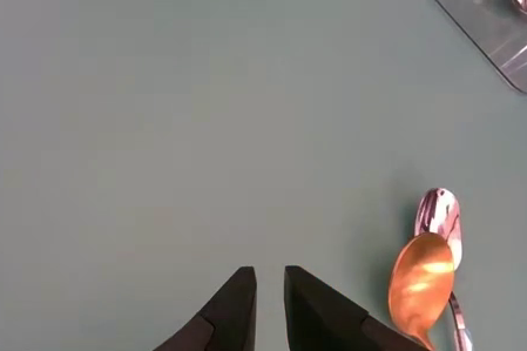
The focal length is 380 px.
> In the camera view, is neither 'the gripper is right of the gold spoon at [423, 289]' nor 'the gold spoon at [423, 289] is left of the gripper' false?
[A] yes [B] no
B
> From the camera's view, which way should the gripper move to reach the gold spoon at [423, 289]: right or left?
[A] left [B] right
B
